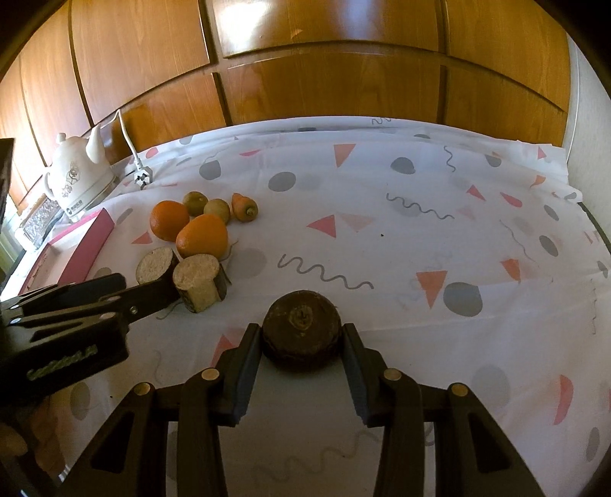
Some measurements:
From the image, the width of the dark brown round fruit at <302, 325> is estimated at 4 centimetres.
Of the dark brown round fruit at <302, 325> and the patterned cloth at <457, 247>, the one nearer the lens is the dark brown round fruit.
